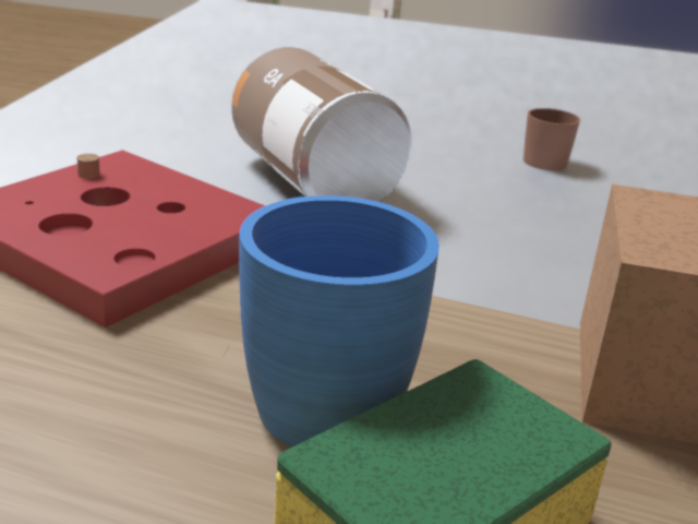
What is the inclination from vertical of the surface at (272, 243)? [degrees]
1
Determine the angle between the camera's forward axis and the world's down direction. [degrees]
63
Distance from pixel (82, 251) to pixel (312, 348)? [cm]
17
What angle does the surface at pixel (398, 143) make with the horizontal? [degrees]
90
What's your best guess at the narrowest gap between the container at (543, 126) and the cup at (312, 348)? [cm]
28
